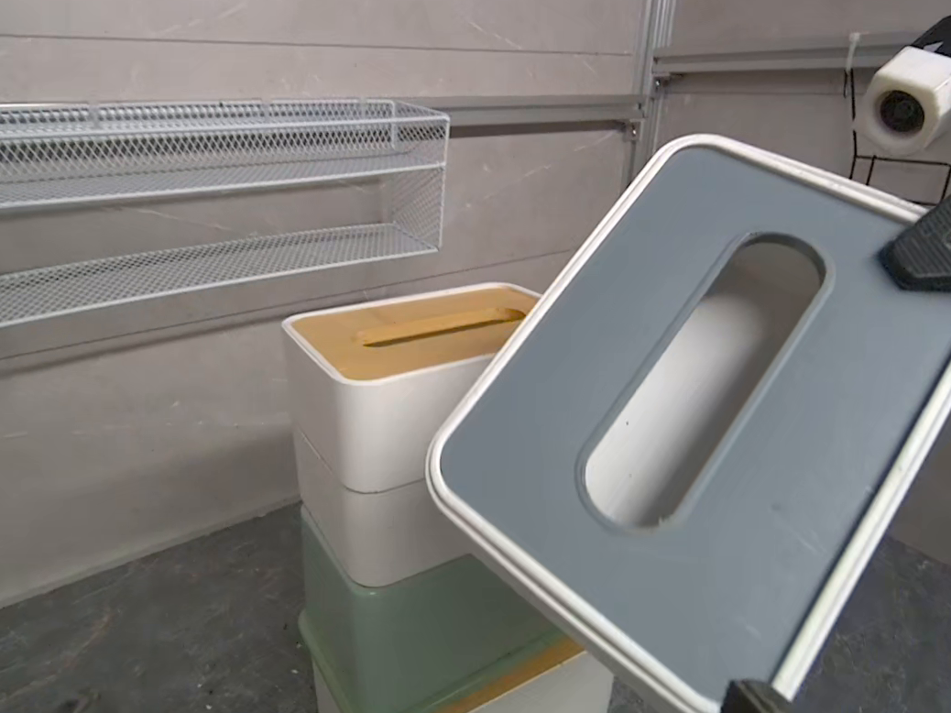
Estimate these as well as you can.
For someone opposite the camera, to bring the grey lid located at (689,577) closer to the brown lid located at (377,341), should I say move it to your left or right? Right.
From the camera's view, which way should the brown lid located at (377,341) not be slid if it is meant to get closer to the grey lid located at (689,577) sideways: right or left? Left.
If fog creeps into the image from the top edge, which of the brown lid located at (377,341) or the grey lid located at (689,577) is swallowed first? The brown lid.
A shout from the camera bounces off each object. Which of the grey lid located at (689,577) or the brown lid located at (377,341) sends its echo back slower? The brown lid.
